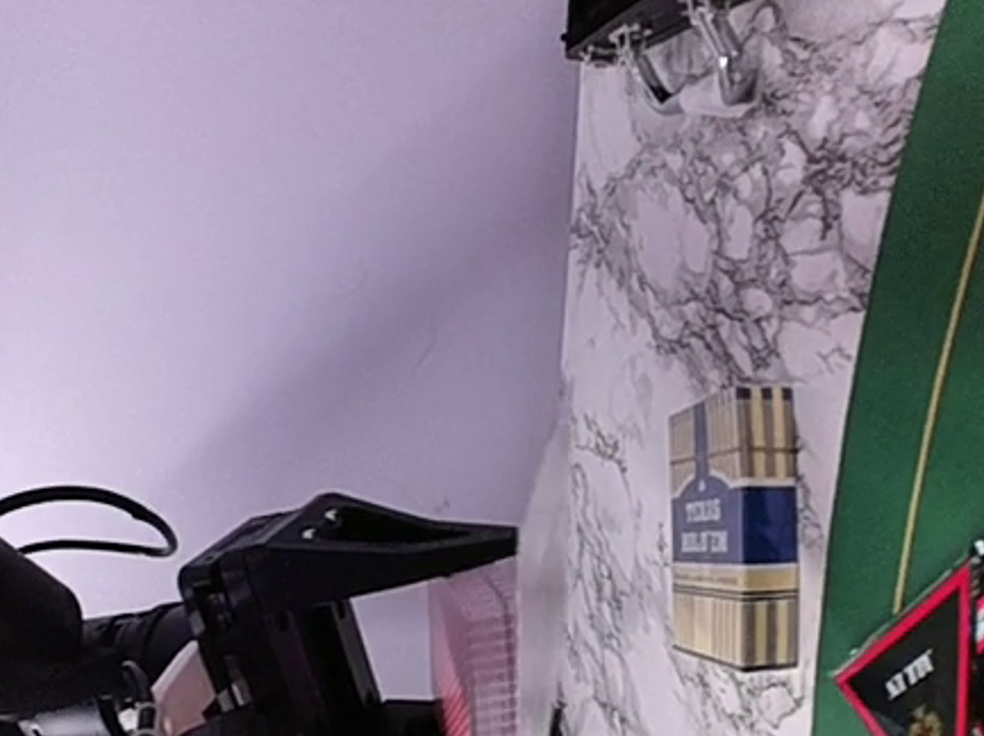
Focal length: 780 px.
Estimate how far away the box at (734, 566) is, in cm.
24.7
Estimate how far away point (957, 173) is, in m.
0.152
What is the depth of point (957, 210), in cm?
15.4
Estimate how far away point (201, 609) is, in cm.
22.3
